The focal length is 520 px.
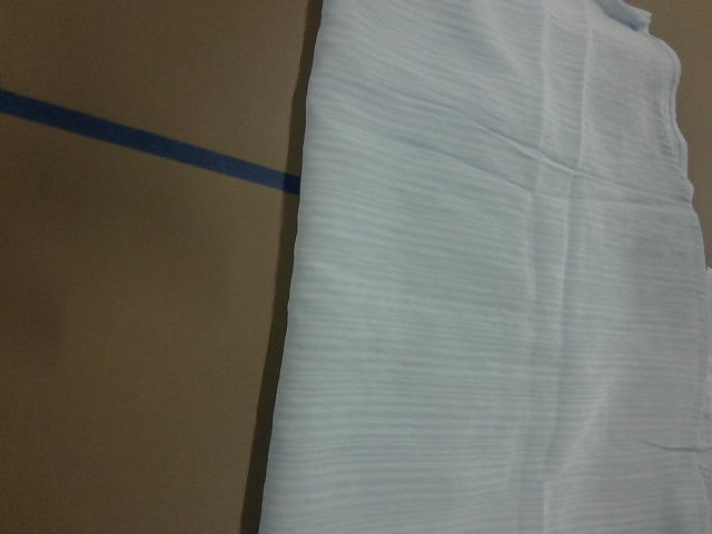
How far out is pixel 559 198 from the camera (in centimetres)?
35.2

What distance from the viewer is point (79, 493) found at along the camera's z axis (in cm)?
21.8

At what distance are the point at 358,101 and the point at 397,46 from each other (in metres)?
0.046

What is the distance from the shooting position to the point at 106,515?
0.729 ft

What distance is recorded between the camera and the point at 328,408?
269 mm

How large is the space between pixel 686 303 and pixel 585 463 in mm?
160

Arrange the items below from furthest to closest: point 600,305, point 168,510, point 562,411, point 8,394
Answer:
point 600,305, point 562,411, point 168,510, point 8,394

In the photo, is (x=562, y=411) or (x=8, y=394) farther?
(x=562, y=411)

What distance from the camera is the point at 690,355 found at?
1.324 ft

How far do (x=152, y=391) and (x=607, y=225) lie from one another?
1.039 feet

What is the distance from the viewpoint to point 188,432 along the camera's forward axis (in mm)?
239

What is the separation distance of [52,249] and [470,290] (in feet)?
0.722

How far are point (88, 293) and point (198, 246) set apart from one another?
2.02 inches

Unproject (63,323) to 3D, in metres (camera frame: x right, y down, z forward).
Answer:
(-0.124, 0.023, 0.219)

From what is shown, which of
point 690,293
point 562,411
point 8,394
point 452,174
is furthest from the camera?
point 690,293

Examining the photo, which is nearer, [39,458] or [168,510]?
[39,458]

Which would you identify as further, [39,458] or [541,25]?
[541,25]

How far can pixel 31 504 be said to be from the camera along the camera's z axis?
0.210m

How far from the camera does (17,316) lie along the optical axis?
212 mm

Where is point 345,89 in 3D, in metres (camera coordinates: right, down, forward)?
(-0.006, -0.099, 0.285)

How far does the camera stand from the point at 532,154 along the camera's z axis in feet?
1.127

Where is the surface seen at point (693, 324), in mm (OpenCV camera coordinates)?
(265, 43, 406)

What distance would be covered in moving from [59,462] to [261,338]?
0.099 m
